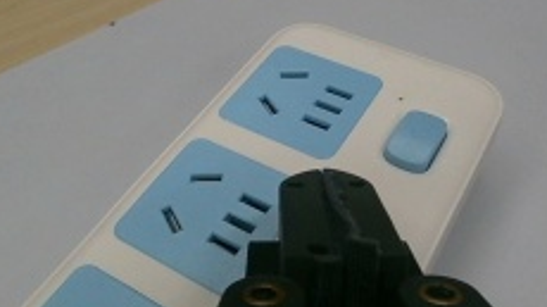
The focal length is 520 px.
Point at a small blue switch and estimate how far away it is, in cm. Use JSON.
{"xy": [417, 139], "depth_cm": 12.9}
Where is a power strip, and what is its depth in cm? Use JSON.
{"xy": [338, 103], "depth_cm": 13.9}
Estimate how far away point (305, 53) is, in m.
0.151
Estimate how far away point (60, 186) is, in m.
0.166
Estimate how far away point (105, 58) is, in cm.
20.2
